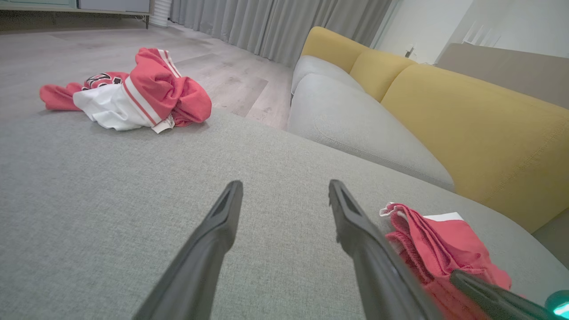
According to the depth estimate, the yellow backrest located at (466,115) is 843 mm from the camera.
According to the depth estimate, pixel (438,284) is 192 mm from the camera.
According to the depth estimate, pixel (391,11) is 2901 mm from the camera.
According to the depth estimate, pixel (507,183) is 644 mm from the camera.
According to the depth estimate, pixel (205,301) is 62 mm from the camera.
